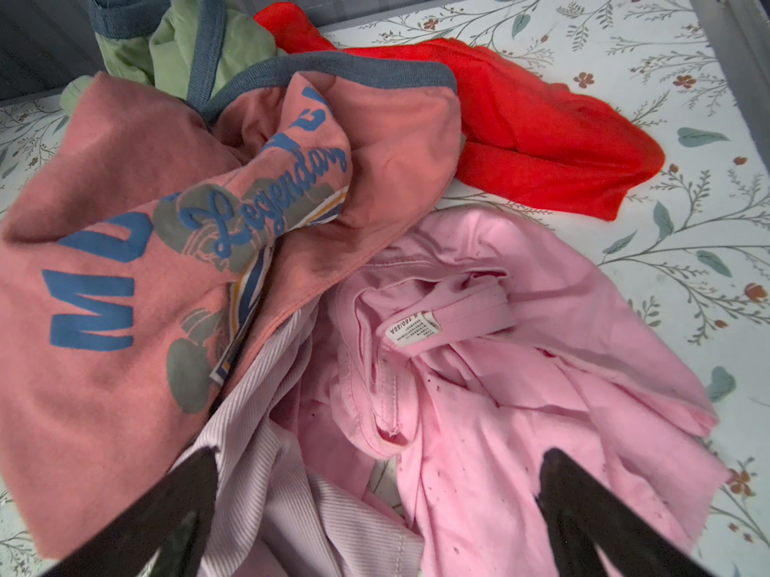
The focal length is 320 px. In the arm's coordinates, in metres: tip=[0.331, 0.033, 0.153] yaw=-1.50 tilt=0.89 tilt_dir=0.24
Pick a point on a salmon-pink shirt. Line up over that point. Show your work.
Salmon-pink shirt: at (109, 250)
Spot straight below the gripper: (417, 446)
Error right in the picture ~ -0.092 m
Error up in the picture ~ 0.065 m
Picture right, in the arm's axes = (cos(yaw), sin(yaw)) = (cos(-1.50), sin(-1.50)) = (0.071, -0.997)
Picture up, in the arm's axes = (-sin(yaw), cos(yaw)) = (0.997, 0.071)
Move = error right * picture right + error up * picture up = -0.092 * (0.071, -0.997) + 0.065 * (0.997, 0.071) = (0.058, 0.096) m
Goal = tip + move = (0.331, 0.033) + (0.058, 0.096) = (0.389, 0.129) m
Length of the move = sqrt(0.058**2 + 0.096**2) = 0.112 m
Lined up before the move (within 0.02 m)? 0.112 >= 0.02, so no
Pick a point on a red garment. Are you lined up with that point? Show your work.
Red garment: at (534, 135)
Spot straight below the gripper: (417, 446)
Error right in the picture ~ 0.102 m
Error up in the picture ~ 0.201 m
Picture right, in the arm's axes = (cos(yaw), sin(yaw)) = (cos(-1.50), sin(-1.50)) = (0.071, -0.997)
Picture up, in the arm's axes = (-sin(yaw), cos(yaw)) = (0.997, 0.071)
Move = error right * picture right + error up * picture up = 0.102 * (0.071, -0.997) + 0.201 * (0.997, 0.071) = (0.208, -0.087) m
Goal = tip + move = (0.331, 0.033) + (0.208, -0.087) = (0.539, -0.054) m
Length of the move = sqrt(0.208**2 + (-0.087)**2) = 0.225 m
Lined up (within 0.02 m)? 0.225 >= 0.02, so no
